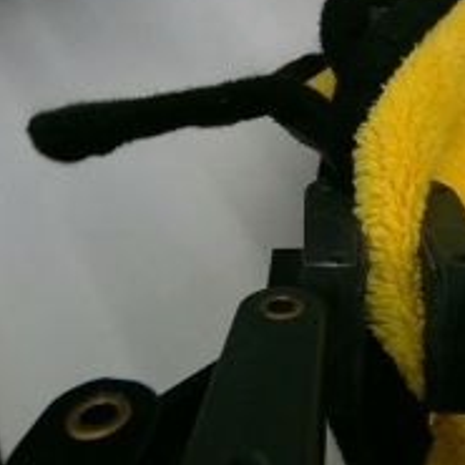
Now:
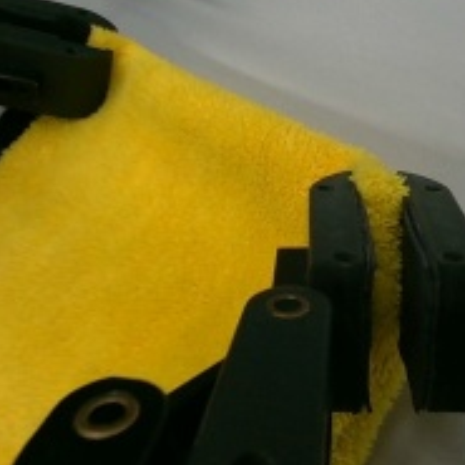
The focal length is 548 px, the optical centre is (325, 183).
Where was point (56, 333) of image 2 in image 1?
out of view
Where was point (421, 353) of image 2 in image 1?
on the gripper
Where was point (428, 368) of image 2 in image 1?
on the gripper
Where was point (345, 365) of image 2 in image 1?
on the gripper
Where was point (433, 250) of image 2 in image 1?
on the gripper
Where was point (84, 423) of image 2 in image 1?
on the gripper
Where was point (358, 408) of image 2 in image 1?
on the gripper
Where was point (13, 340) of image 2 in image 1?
out of view
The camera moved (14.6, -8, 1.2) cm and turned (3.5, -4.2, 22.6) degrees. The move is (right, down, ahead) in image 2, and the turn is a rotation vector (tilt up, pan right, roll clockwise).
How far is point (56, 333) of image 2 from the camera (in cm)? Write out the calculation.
Match in image 1: out of view, so can't triangulate
Depth ≈ 12.1 cm
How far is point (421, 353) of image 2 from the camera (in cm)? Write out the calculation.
Match in image 1: it moves with the camera, so can't triangulate
Depth ≈ 7.8 cm
